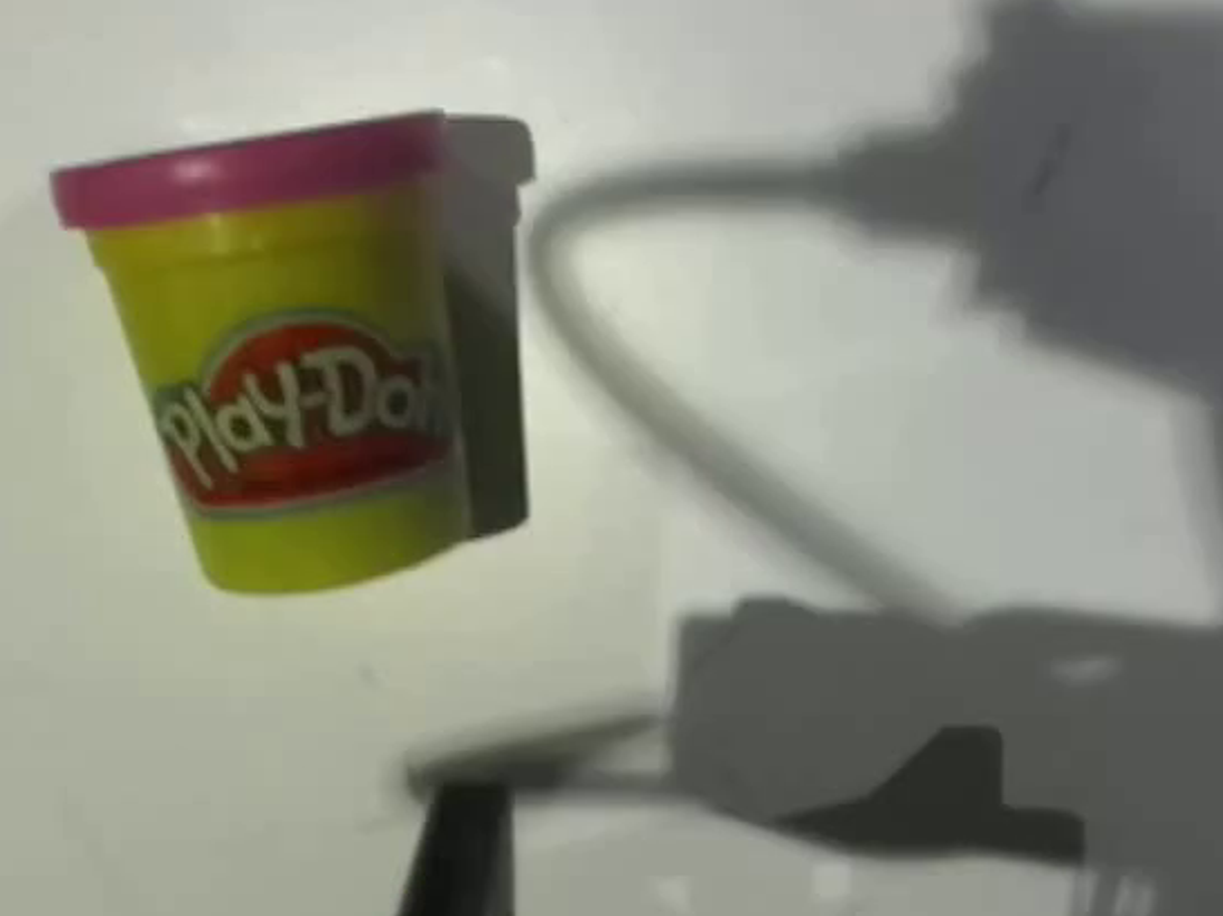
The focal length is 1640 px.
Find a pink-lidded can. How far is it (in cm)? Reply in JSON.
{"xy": [303, 386], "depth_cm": 19.9}
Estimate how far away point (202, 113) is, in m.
0.23
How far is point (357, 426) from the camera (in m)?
0.20
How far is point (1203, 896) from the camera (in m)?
0.24
